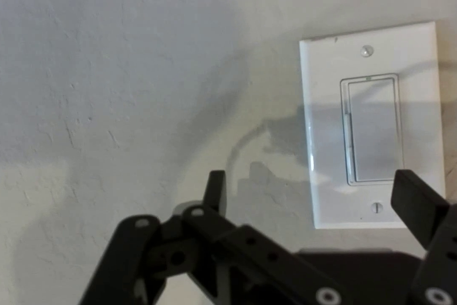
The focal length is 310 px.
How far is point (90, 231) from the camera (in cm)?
24.7
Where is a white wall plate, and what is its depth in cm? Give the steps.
Pixel: (371, 89)
Endpoints: (367, 31), (381, 227)
Span in pixels = √((381 − 367)² + (227 − 31)²) = 196 px
True span ≈ 12.1 cm
Depth = focal length × true span ÷ span in pixels = 310 × 12.1 ÷ 196 = 19.1 cm
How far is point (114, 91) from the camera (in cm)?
23.5
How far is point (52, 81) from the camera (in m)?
0.246
